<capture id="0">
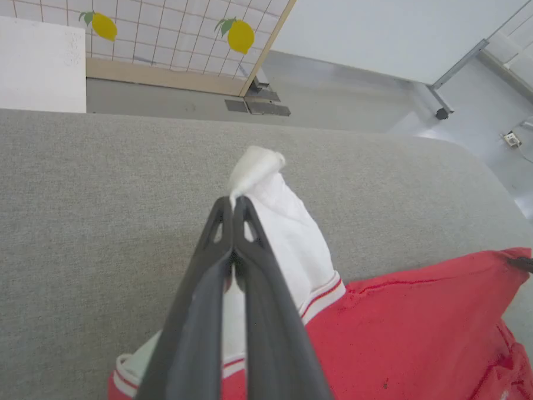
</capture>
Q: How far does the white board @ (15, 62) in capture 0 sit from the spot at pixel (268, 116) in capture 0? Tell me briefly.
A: Just about 27.3 in.
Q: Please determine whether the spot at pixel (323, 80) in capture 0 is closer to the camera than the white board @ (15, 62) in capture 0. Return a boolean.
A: false
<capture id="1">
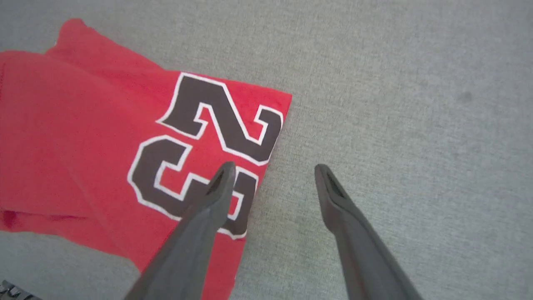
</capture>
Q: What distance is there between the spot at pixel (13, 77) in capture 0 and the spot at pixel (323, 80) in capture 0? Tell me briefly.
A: My estimate is 44.1 in.
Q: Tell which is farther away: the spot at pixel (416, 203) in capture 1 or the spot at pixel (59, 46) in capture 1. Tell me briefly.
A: The spot at pixel (59, 46) in capture 1 is further.
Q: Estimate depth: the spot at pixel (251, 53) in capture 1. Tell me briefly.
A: About 6.6 in.
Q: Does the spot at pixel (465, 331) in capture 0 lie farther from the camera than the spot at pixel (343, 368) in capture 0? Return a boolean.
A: true
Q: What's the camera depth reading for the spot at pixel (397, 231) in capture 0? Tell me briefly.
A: I'd say 14.4 in.
